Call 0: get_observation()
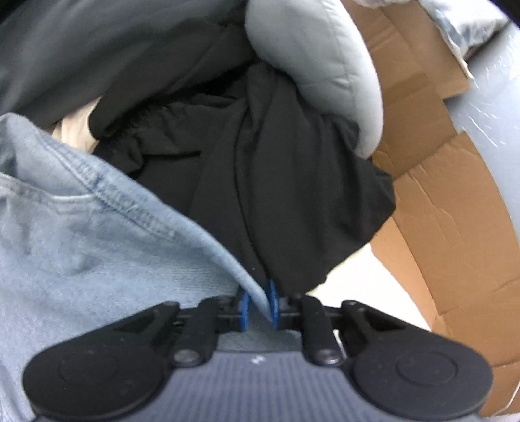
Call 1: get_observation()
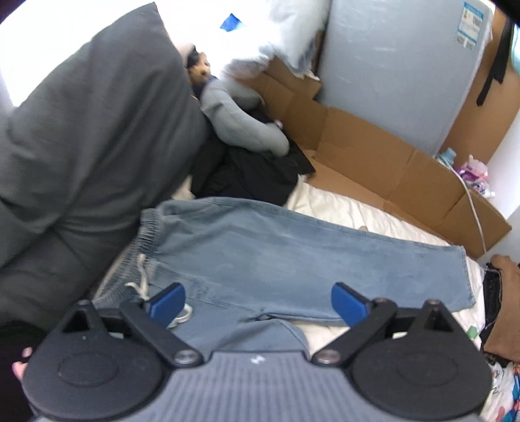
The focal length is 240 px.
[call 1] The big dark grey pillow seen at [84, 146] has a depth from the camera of 35.5 cm.
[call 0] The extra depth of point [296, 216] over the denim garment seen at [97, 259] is 5.9 cm.
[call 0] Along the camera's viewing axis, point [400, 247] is 40.3 cm out.
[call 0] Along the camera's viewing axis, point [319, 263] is 19.5 cm out.
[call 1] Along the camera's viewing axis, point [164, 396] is 4.3 cm out.
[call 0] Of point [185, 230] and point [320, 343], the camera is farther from point [185, 230].
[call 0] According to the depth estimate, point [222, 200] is 16.5 cm from the camera.
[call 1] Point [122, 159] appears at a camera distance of 43.7 cm.
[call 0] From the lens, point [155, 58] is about 15.1 cm away.
